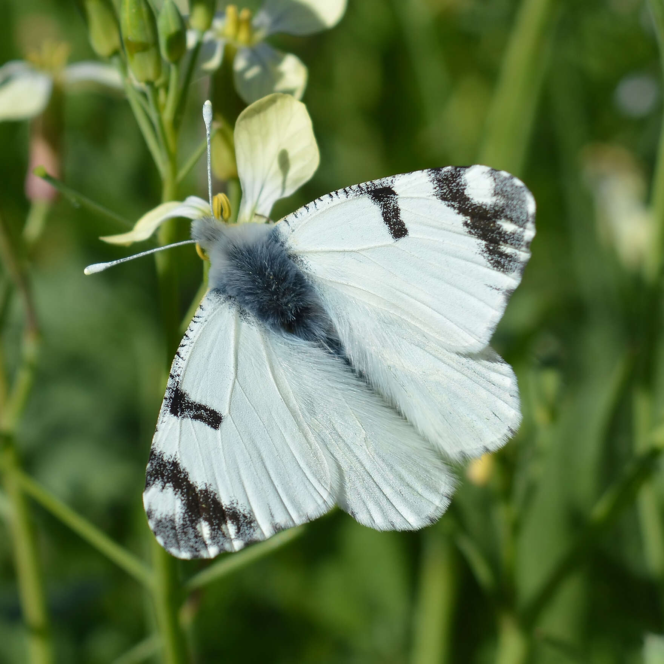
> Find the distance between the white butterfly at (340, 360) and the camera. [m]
0.096 m.
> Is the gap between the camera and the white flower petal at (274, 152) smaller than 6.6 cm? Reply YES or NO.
NO.
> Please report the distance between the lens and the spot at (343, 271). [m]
0.097 m.
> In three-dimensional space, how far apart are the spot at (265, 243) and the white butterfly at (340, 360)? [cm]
1.2 cm.
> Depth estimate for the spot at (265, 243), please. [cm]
9.7 cm.
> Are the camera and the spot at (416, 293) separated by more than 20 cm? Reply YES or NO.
NO.
